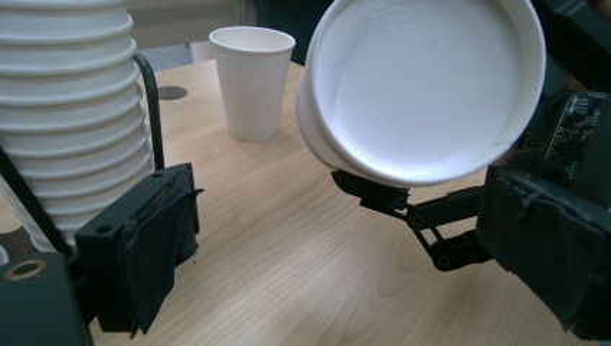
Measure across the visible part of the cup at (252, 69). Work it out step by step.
Actual size: about 12.9 cm
Opposite edges: (252, 28), (252, 140)
Size in the image = 140 - 28 = 112 px
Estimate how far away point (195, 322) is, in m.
0.197
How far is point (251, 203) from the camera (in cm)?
28.6
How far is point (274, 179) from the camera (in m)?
0.318
